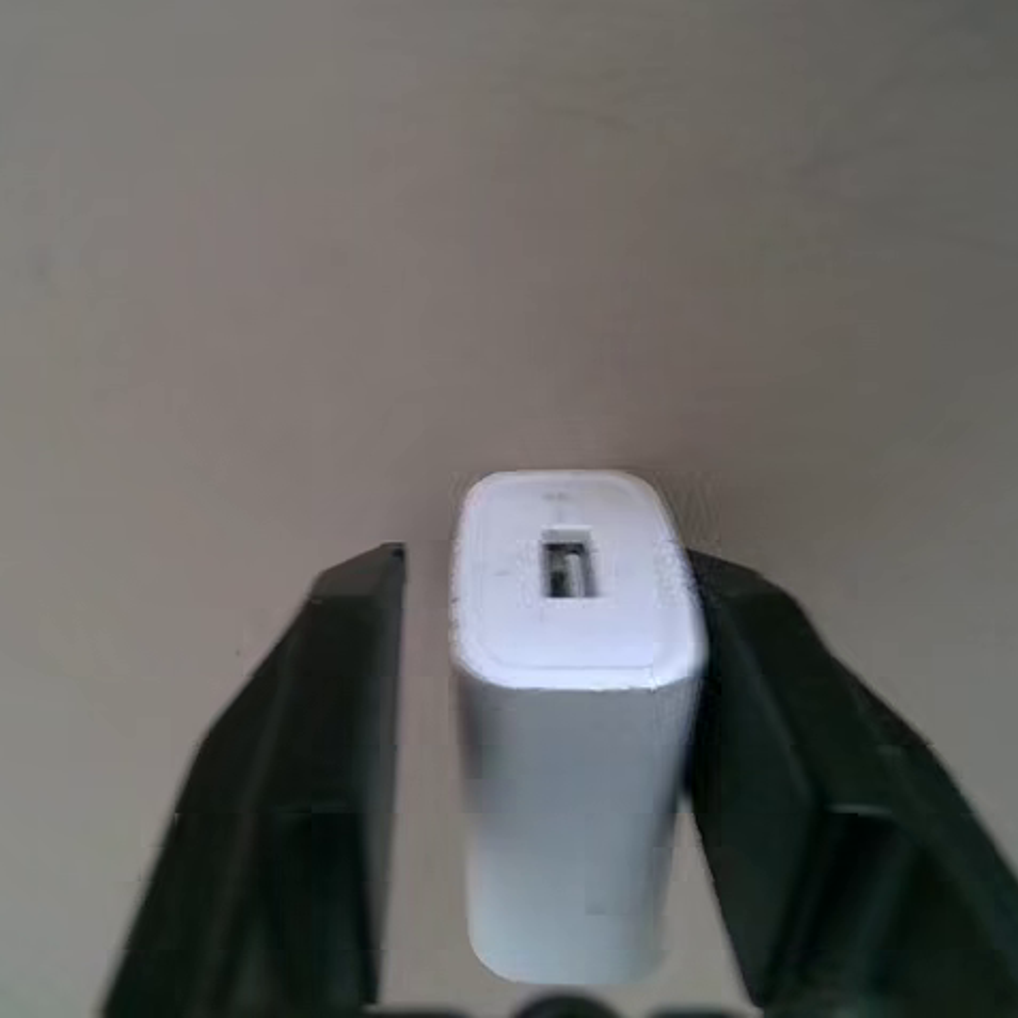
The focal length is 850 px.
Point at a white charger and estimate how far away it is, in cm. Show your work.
Pixel: (579, 628)
Endpoints: (462, 728), (690, 728)
Apparent span = 690 - 462 = 228 px
Actual span ~ 2.2 cm
Depth = focal length * actual span / apparent span = 850 * 2.2 / 228 = 8.2 cm
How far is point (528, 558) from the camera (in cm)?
9.1
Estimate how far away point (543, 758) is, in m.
0.080
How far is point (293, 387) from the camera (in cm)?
10.9
